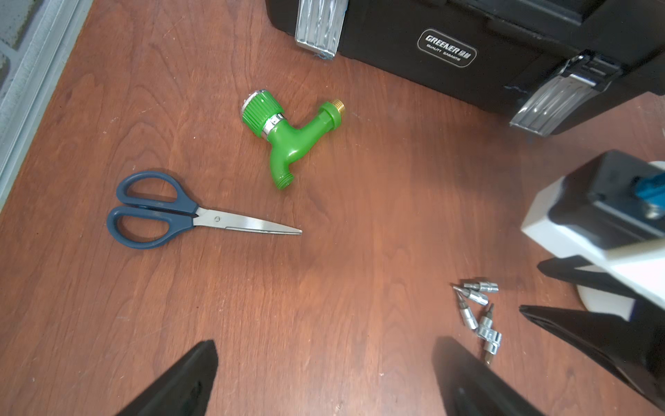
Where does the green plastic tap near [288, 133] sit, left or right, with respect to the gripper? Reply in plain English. In this image, the green plastic tap near [288, 133] sits on the gripper's left.
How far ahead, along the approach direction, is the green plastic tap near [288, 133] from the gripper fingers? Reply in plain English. To be level with the green plastic tap near [288, 133], the gripper must still advance 17 centimeters.
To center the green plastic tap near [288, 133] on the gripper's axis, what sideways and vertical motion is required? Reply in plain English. The alignment correction needed for the green plastic tap near [288, 133] in gripper coordinates is 4 centimeters left and 5 centimeters up.
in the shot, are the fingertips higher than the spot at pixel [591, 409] Yes.
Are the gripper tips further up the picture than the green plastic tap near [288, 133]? No.
